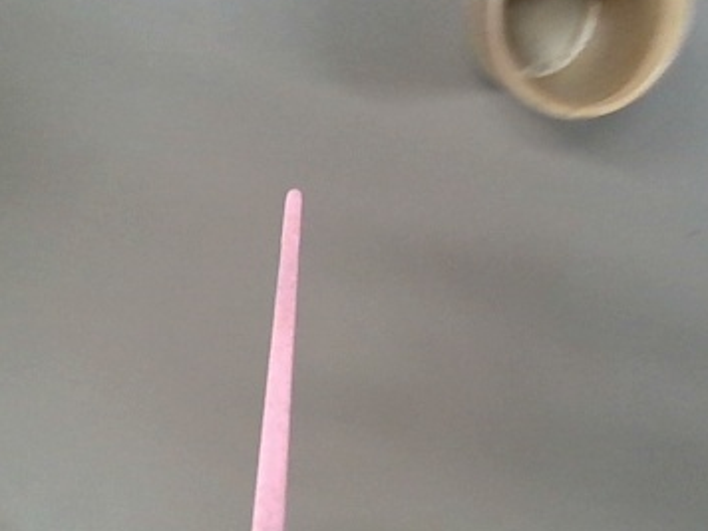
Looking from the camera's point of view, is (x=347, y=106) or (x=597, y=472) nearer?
(x=347, y=106)

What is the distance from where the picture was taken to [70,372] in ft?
1.70

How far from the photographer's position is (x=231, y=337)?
1.659 ft

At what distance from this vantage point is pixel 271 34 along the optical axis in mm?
450

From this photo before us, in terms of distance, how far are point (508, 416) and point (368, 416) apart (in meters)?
0.09

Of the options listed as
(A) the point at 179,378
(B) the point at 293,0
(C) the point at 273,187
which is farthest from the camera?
(A) the point at 179,378

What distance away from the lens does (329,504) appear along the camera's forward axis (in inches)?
21.34

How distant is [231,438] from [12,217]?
0.21m

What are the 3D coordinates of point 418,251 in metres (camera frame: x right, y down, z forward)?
(0.040, -0.008, 0.485)

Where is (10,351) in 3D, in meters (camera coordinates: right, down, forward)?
(-0.236, 0.059, 0.515)

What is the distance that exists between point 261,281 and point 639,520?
31.3 cm

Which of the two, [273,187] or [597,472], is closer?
[273,187]

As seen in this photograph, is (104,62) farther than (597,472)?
No

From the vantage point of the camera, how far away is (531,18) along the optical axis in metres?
0.44

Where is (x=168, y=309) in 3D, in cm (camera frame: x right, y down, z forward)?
(-12.3, 2.9, 50.1)

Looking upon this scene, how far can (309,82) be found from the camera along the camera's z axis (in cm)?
45.7

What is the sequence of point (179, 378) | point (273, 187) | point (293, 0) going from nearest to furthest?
point (293, 0), point (273, 187), point (179, 378)

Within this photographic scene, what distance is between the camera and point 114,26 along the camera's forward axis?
1.480ft

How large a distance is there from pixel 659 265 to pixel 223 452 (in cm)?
31.3

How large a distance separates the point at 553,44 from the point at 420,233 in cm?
13.0

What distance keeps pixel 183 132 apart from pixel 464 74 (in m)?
0.17

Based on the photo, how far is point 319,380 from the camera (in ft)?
1.68

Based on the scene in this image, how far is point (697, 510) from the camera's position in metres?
0.53
